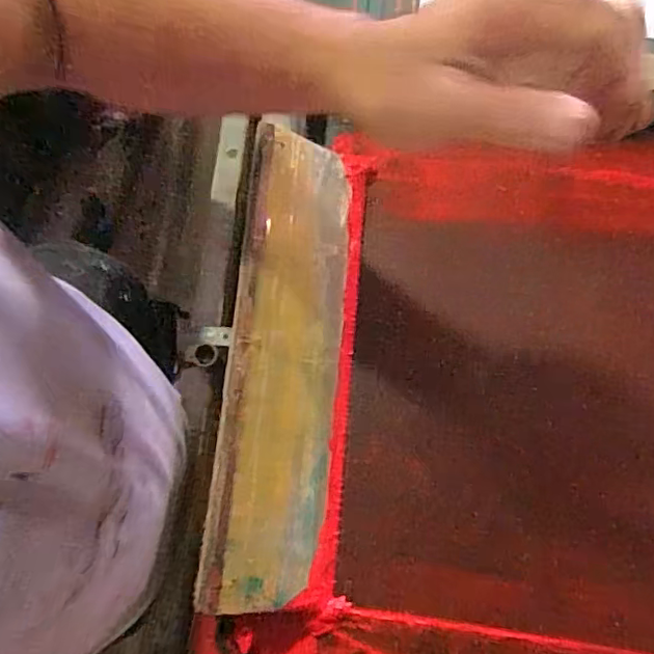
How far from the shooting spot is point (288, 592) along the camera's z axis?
45.3 cm

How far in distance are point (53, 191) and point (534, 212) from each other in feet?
1.524

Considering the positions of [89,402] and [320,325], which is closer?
[89,402]

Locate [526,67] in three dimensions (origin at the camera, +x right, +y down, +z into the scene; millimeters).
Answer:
(89, -115, 264)

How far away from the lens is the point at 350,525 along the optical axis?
50.7cm

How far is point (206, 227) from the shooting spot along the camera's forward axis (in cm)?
60.3

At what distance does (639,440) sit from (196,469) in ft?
1.292

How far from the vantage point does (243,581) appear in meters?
0.428

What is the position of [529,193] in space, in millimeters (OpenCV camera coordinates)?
(195, -128, 570)

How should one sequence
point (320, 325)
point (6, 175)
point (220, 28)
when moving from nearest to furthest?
point (220, 28), point (320, 325), point (6, 175)

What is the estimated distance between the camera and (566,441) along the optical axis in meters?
0.542

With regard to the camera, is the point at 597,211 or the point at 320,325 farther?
the point at 597,211

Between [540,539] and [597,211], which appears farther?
[597,211]

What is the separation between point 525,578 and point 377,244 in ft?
1.064

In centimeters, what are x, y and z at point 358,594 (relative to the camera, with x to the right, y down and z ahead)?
(2.6, 21.9, 48.7)

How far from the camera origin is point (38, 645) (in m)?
0.353

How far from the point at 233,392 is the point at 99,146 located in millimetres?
283

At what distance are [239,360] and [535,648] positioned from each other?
326 mm

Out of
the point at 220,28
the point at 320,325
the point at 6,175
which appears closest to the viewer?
the point at 220,28

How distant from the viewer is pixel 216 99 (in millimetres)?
378

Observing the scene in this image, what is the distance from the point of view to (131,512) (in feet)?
1.286

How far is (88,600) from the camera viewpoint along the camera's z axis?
0.378 metres

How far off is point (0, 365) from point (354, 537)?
320 millimetres
